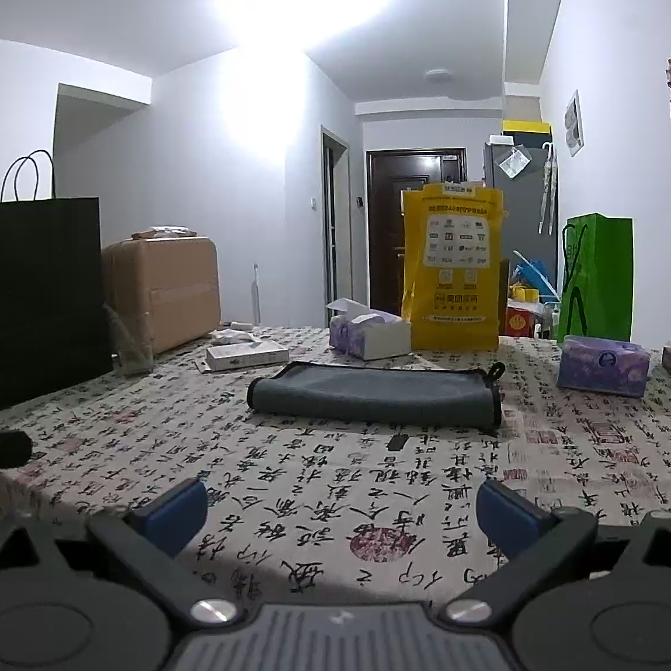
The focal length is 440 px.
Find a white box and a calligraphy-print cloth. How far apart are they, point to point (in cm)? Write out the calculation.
White box: pixel (240, 354), depth ≈ 70.2 cm
Calligraphy-print cloth: pixel (327, 512), depth ≈ 31.1 cm
Difference across the image ≈ 21.4 cm
Depth difference = 70.2 − 31.1 = 39.1 cm
Distance = √(difference across the image² + depth difference²) = √(21.4² + 39.1²) = 44.6 cm
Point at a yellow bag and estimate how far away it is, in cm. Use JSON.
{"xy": [451, 222], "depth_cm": 69.3}
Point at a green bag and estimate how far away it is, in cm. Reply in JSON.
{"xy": [597, 296], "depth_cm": 64.6}
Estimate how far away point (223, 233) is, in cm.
312.0
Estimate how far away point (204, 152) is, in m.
2.978
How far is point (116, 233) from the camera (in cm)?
336.9
